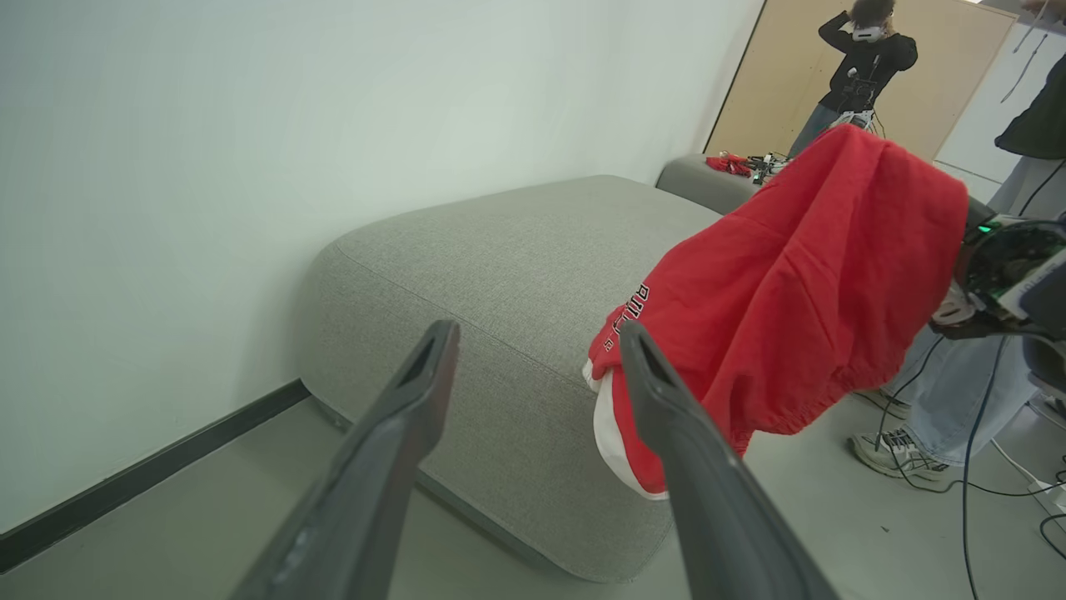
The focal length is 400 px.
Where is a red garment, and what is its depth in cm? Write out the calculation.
Location: (783, 305)
Edge pixels: (717, 223), (845, 392)
Size in pixels = sqrt((845 - 717)^2 + (392 - 223)^2) = 212 px
Physical size: about 12.2 cm
Depth = focal length * physical size / size in pixels = 400 * 12.2 / 212 = 23.0 cm
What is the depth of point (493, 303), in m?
0.456
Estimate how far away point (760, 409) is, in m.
0.225
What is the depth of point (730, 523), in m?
0.066
